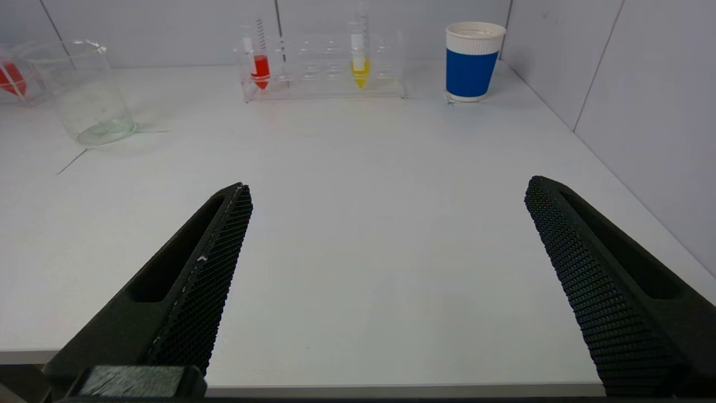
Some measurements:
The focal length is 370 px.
What's the 3D distance point (57, 60) to point (335, 37)? Answer in mm. Answer: 410 mm
What's the 3D distance point (239, 37) to point (472, 201)? Answer in mm. Answer: 539 mm
What's the 3D distance point (230, 170) to point (673, 287)? Answer in mm. Answer: 379 mm
